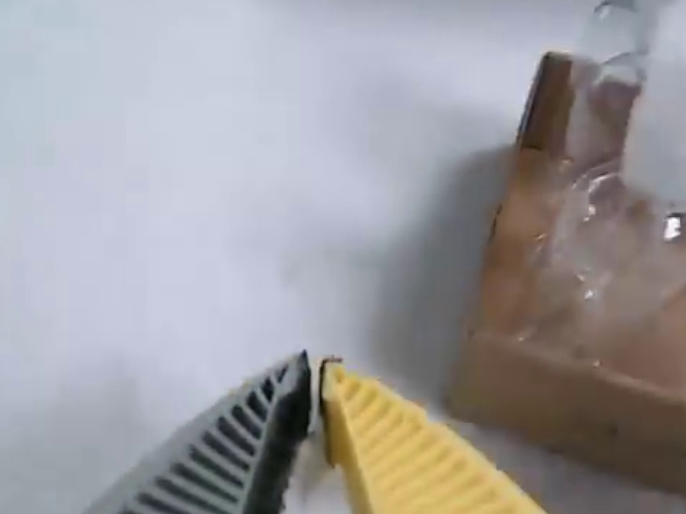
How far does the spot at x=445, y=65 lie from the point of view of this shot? 33.0 centimeters
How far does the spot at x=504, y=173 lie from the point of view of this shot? 29.1 centimeters
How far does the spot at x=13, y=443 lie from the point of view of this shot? 21.9 centimeters
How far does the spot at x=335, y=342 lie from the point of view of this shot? 23.9 centimeters
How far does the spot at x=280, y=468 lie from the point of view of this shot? 10.8 centimeters
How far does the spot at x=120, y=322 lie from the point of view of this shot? 24.5 centimeters
